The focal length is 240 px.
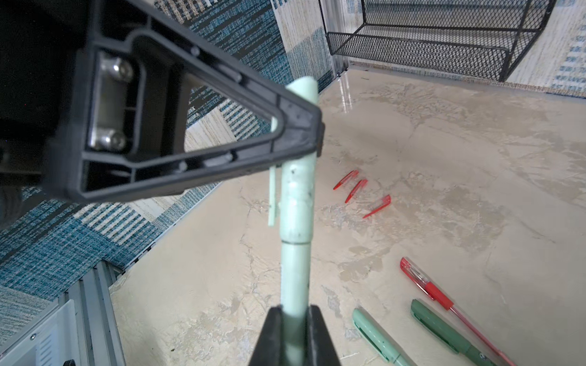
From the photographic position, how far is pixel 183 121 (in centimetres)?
10.6

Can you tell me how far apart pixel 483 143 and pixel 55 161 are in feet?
1.558

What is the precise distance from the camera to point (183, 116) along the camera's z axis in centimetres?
10.6

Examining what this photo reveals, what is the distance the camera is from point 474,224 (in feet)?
0.986

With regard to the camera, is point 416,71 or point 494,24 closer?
point 494,24

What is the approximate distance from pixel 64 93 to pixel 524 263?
0.393 meters

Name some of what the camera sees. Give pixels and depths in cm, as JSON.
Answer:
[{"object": "pale mint cap", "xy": [297, 184], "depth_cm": 9.1}]

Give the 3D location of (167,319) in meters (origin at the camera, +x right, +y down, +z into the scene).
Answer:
(-0.189, 0.192, 0.354)

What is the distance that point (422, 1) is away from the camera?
0.464m

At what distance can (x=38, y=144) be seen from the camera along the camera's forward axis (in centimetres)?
7.9

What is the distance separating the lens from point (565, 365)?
0.673 ft

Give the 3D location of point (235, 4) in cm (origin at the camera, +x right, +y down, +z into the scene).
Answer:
(-11.0, -32.2, 46.6)

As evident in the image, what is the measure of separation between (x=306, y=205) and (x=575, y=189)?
15.38 inches

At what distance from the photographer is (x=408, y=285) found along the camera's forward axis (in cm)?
28.2

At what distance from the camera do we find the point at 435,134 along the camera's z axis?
1.341 ft

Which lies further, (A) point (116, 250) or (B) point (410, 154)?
(A) point (116, 250)

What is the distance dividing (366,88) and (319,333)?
1.844ft

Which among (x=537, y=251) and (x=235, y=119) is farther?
(x=235, y=119)
